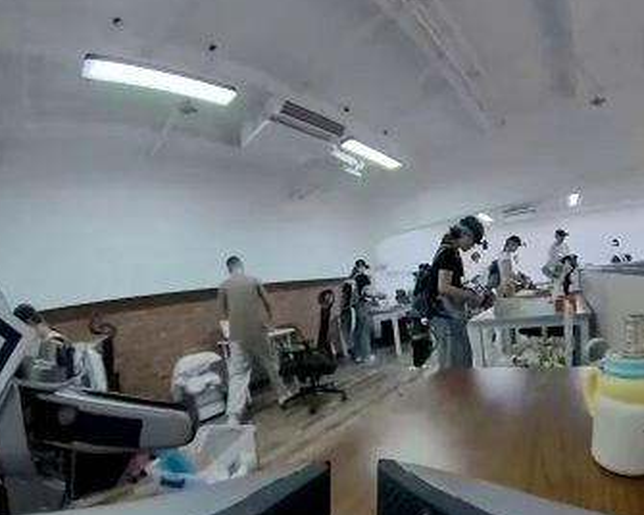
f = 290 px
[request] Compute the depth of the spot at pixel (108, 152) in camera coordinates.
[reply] 298cm
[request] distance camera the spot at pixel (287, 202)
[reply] 456cm
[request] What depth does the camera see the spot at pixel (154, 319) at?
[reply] 300cm
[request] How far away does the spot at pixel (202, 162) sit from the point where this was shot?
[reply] 376cm
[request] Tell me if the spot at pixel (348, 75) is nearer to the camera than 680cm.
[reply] yes
